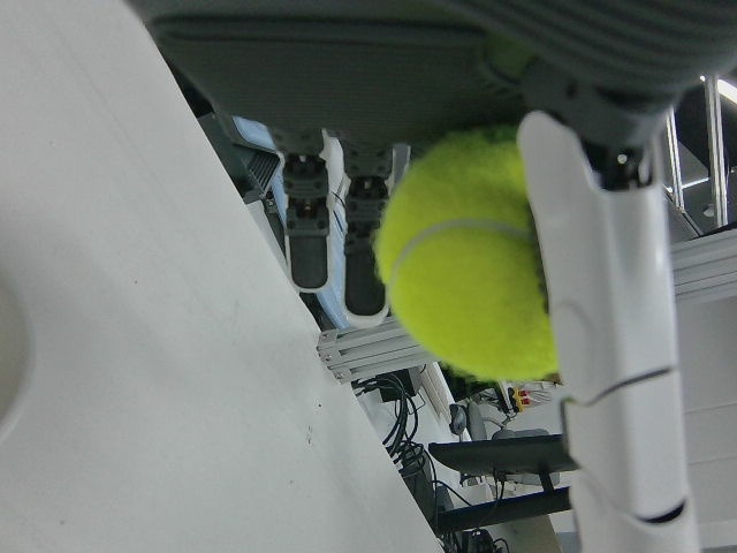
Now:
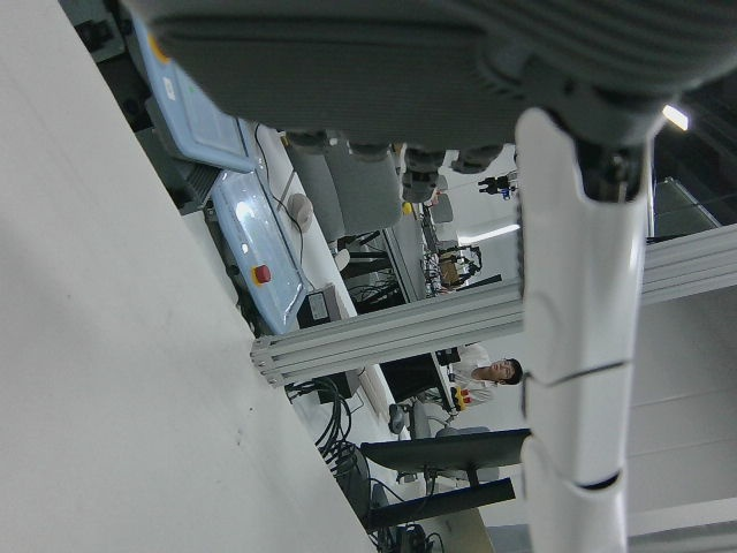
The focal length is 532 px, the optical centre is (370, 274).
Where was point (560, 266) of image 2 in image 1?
moved
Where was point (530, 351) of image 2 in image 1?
moved
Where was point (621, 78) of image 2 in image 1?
on the gripper
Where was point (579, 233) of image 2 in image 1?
moved
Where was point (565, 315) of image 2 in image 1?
moved
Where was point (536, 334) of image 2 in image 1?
moved
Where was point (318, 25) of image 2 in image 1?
on the gripper
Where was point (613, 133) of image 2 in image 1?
on the gripper
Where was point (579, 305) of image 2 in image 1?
moved
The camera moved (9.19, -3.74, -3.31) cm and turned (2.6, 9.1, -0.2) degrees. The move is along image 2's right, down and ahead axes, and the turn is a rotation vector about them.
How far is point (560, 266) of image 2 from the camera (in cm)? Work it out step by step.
In image 1: it moved, so can't triangulate
Depth ≈ 13.6 cm
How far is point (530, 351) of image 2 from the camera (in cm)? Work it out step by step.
In image 1: it moved, so can't triangulate
Depth ≈ 17.2 cm
